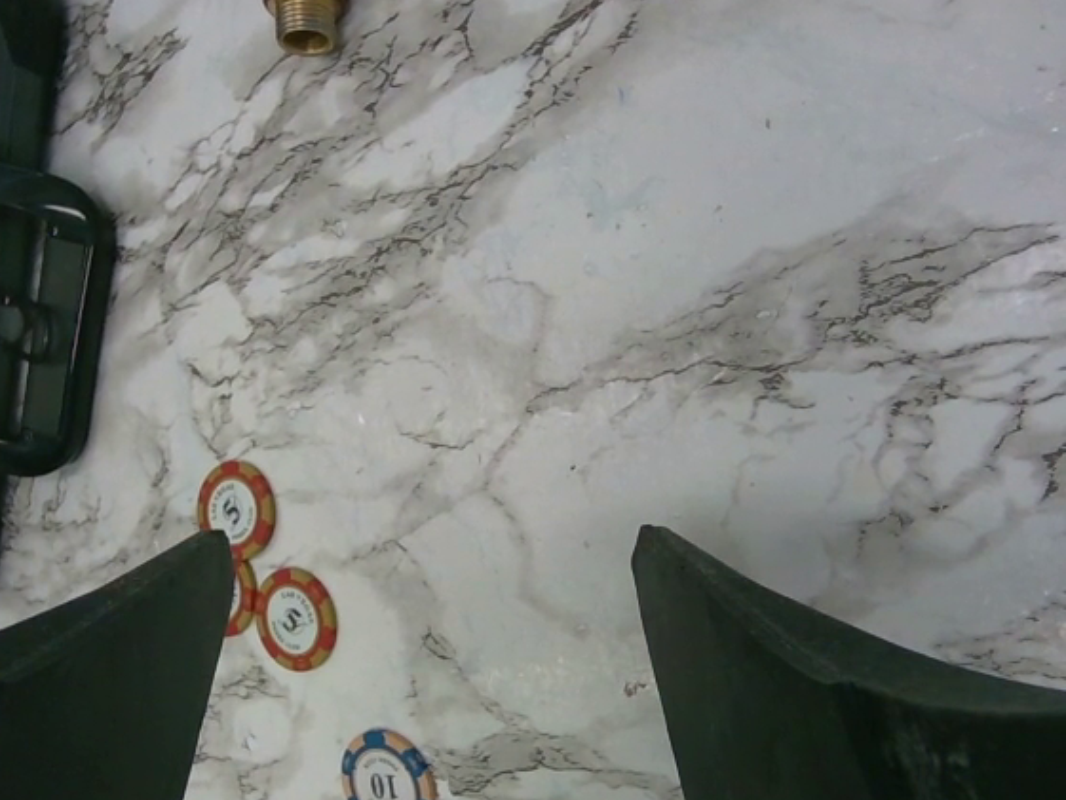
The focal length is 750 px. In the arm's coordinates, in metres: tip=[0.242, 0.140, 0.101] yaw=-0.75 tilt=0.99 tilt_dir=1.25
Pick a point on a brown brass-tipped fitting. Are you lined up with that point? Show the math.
Brown brass-tipped fitting: at (312, 35)
Going straight down, the gripper lands at: (597, 511)
Offset right in the image ≈ -0.096 m
Offset up in the image ≈ 0.163 m
Image right, in the arm's axes = (cos(yaw), sin(yaw)) = (cos(-0.75), sin(-0.75)) = (0.732, -0.682)
Image up, in the arm's axes = (-sin(yaw), cos(yaw)) = (0.682, 0.732)
Move = offset right × image right + offset up × image up = -0.096 × (0.732, -0.682) + 0.163 × (0.682, 0.732) = (0.041, 0.185) m
New position = tip + move = (0.242, 0.140) + (0.041, 0.185) = (0.283, 0.325) m
Length of the move = √(0.041² + 0.185²) = 0.189 m
Lined up (within 0.02 m)? 0.189 ≥ 0.02, so no
